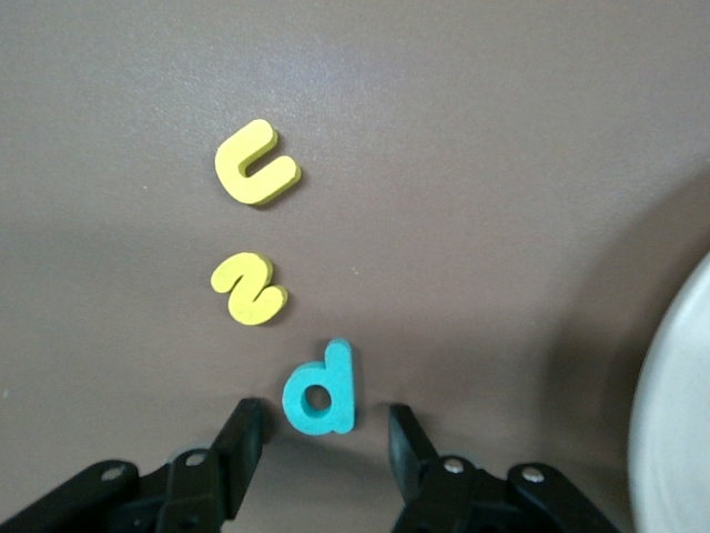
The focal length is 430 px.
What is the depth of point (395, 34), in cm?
14.3
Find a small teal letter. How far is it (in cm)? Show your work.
Location: (331, 374)
Edges: (284, 389), (353, 385)
Apparent span = √((353 − 284)² + (389 − 385)²) = 69 px
True span ≈ 2.4 cm
Distance = focal length × true span ÷ apparent span = 430 × 2.4 ÷ 69 = 15.0 cm
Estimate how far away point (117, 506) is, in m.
0.100
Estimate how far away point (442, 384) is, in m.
0.150
